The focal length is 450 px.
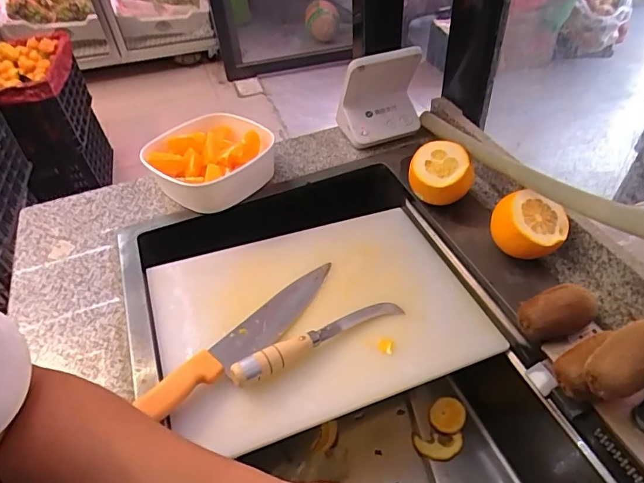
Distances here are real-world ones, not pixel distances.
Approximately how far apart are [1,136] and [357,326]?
147.9 centimetres

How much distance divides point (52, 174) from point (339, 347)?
1.654 m

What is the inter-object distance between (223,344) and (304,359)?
0.282 ft

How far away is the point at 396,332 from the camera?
51.5 cm

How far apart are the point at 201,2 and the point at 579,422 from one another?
8.803 feet

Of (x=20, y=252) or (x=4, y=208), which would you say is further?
(x=4, y=208)

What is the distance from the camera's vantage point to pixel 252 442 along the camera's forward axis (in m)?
0.435

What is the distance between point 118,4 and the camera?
2.469 metres

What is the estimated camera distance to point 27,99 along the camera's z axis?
1.580m

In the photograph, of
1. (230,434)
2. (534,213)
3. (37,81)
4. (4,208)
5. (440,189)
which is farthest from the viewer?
(37,81)

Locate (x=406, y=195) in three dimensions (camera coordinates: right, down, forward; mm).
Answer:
(123, -66, 650)

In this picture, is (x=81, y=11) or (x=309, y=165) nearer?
(x=309, y=165)

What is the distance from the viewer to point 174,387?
1.465 feet

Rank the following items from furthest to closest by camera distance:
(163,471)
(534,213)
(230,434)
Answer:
(534,213), (230,434), (163,471)

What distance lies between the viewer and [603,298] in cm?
48.2

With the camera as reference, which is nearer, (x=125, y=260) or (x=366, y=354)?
(x=366, y=354)

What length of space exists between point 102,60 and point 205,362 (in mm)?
2442

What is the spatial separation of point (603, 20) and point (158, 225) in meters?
2.576

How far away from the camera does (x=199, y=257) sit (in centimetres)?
59.5

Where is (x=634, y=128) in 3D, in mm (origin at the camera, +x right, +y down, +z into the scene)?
(1512, -548, 2104)

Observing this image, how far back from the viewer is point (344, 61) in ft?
8.285

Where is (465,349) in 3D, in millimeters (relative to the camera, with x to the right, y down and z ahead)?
(159, 120, 494)

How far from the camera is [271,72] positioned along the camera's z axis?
2.533m
